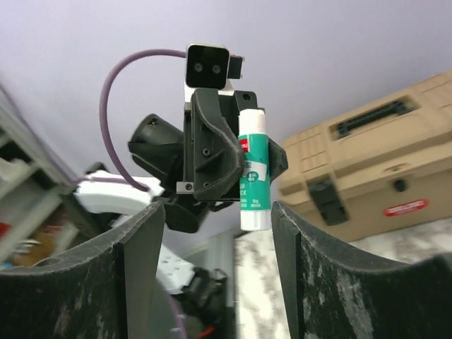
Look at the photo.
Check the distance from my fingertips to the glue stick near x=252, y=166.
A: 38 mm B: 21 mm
A
